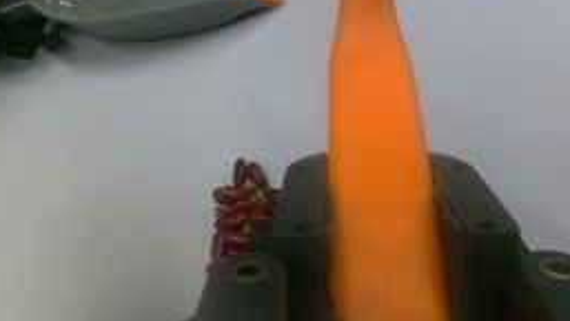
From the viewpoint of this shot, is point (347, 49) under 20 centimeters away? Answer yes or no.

yes

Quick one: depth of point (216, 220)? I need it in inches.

roughly 8.9 inches

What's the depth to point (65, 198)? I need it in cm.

roughly 26.0 centimeters

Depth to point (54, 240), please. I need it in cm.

roughly 24.1 centimeters

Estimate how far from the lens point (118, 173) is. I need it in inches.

roughly 10.3 inches

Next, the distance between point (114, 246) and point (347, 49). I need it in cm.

roughly 15.6 centimeters

